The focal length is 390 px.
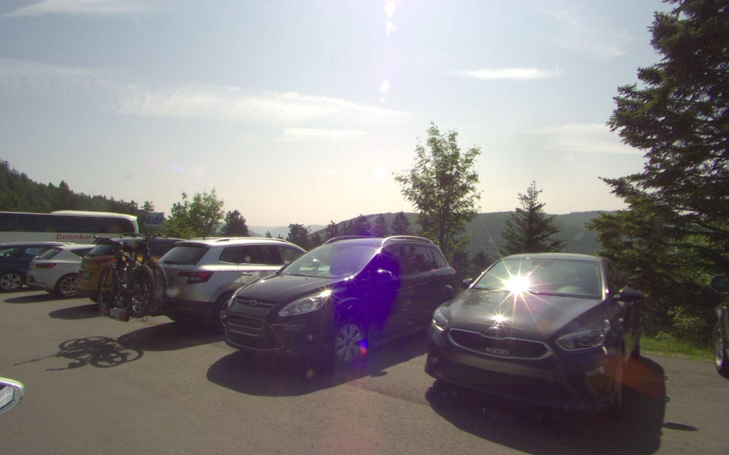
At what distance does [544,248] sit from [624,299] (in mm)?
16845

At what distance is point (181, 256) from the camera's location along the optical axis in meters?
6.38

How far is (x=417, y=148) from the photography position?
10.1 meters

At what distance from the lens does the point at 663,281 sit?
10324 mm

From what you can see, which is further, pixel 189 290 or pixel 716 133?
pixel 716 133

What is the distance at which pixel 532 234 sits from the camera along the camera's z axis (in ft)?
64.5

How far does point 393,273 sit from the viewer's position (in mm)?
6267

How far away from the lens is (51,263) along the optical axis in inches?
405

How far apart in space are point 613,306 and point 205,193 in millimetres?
21524

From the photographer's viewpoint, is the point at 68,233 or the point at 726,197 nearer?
the point at 726,197

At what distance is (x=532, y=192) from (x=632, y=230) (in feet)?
39.1

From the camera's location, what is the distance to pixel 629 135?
376 inches

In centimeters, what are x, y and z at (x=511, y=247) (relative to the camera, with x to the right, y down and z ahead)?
(793, 101, 2087)

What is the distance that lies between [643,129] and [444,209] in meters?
5.11

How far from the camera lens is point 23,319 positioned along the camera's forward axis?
7.56 metres

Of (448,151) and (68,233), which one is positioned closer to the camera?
(448,151)

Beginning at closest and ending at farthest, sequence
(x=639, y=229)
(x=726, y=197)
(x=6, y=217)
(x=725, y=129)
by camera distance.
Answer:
(x=726, y=197)
(x=639, y=229)
(x=725, y=129)
(x=6, y=217)

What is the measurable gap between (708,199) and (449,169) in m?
5.09

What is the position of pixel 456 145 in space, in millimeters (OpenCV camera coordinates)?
(2368, -2018, 9942)

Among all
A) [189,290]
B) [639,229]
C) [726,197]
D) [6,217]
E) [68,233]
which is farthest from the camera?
[68,233]

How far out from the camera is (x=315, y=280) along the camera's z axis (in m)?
4.89

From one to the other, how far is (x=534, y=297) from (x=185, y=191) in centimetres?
2120

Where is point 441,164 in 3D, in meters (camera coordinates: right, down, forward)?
(1.88, -1.48, 9.46)
